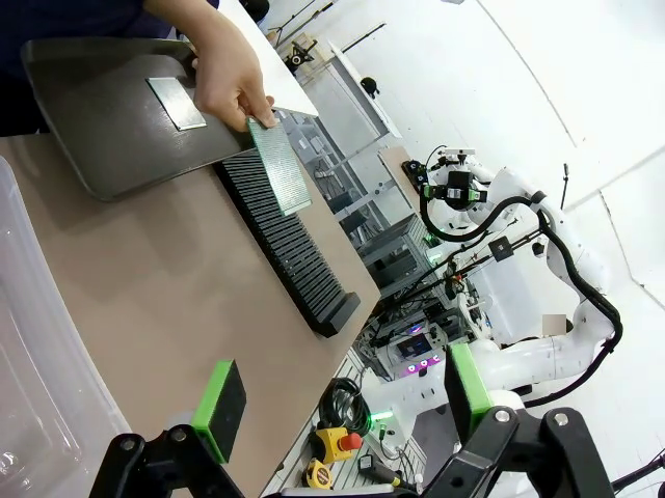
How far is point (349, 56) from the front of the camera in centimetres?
416.9

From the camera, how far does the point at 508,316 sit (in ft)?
8.035

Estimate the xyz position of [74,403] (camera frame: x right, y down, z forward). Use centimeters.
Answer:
(-25.1, 14.4, 28.4)

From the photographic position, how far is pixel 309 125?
401.4 cm

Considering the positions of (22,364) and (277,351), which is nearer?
(22,364)

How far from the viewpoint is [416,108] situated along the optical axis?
411.7 cm

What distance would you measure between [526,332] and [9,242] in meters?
2.763

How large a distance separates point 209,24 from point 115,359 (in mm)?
424

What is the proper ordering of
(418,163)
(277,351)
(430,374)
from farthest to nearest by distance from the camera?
1. (418,163)
2. (430,374)
3. (277,351)

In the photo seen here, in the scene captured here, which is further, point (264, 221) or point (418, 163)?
point (418, 163)

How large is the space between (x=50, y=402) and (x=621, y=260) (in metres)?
5.195

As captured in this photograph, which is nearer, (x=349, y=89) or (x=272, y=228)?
(x=272, y=228)

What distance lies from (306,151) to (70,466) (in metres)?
3.694

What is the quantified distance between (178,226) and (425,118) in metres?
4.082

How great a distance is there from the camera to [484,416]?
99mm

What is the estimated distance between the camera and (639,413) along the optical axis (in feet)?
7.546

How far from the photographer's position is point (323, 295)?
819mm

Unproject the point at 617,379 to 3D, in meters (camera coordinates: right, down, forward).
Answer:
(2.822, 1.240, 2.823)

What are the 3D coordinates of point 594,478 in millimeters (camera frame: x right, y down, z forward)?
(67, 57, 66)

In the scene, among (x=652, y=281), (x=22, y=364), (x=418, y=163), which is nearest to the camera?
(x=22, y=364)

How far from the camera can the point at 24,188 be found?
0.359m

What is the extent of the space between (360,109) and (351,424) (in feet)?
12.153

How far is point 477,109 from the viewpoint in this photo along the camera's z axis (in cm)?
387.3
